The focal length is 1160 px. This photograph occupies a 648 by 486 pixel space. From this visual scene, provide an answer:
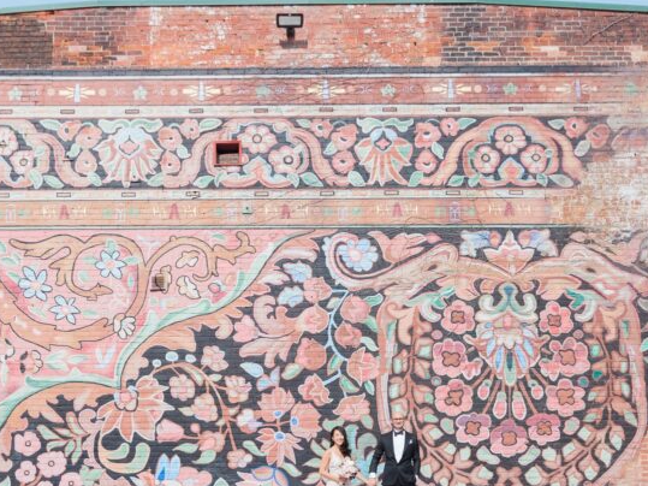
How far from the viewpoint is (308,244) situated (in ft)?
40.7

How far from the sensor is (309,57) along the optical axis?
12.9 metres

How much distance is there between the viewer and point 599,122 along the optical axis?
12.9 meters

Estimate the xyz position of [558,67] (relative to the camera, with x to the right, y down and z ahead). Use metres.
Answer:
(2.58, -1.93, 12.92)

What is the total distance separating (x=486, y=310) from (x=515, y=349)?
51 centimetres

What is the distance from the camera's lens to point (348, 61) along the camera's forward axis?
12857 mm

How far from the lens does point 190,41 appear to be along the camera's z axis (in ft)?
42.1

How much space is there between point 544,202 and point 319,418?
3.37 meters

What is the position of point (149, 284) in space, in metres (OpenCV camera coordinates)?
(-1.87, 0.44, 12.32)

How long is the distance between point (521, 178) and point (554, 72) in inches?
49.7

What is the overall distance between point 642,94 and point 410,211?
2.92 metres

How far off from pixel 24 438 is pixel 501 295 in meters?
5.30

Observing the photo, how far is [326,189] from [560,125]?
2.67 m

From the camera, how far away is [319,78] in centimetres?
1277

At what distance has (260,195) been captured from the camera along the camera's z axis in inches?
493

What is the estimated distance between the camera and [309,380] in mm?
12210

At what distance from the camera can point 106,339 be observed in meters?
12.2

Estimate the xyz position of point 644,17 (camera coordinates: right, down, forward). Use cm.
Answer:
(358, -251, 1313)
